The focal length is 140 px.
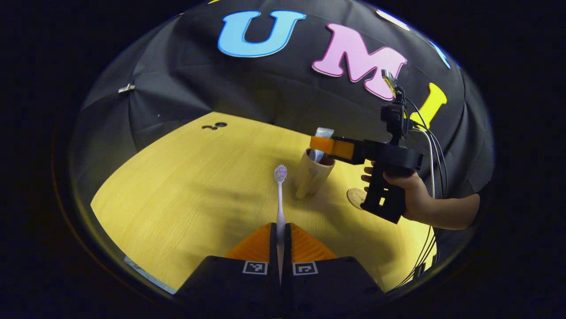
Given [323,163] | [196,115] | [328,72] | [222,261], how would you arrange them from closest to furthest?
1. [222,261]
2. [323,163]
3. [328,72]
4. [196,115]

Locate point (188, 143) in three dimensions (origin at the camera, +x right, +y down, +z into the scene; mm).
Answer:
(-299, -70, 370)

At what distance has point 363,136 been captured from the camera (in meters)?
0.568

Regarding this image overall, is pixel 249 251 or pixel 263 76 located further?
pixel 263 76

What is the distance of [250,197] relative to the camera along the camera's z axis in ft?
0.931

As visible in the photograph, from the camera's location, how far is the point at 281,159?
1.407 feet

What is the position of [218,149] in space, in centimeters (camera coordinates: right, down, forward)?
(-19.4, -4.8, 39.2)

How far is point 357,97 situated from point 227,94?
54.6cm

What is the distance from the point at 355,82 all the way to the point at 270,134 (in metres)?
0.416

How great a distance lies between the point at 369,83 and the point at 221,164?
1.977 ft

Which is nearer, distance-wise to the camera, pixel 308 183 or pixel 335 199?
pixel 308 183

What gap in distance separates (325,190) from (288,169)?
0.124 meters

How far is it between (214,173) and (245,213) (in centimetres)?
13.7

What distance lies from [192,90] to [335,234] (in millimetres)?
774

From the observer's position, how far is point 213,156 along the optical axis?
0.359 meters

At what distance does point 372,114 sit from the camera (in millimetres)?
478

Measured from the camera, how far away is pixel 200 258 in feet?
0.475

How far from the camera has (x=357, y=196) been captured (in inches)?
14.42

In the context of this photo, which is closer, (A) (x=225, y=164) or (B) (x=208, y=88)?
(A) (x=225, y=164)

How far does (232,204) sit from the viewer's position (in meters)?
0.256

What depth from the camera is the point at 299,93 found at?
488 millimetres

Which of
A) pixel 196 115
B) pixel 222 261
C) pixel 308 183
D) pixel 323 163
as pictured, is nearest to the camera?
pixel 222 261

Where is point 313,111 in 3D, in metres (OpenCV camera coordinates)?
(0.124, -0.241, 0.537)
